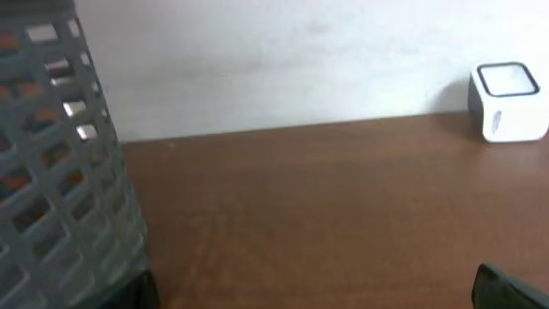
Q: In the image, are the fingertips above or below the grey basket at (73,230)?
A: below
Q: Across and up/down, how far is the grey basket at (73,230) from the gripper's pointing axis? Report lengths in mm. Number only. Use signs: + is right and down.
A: (-174, 67)
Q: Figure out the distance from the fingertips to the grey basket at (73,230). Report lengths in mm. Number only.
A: 219
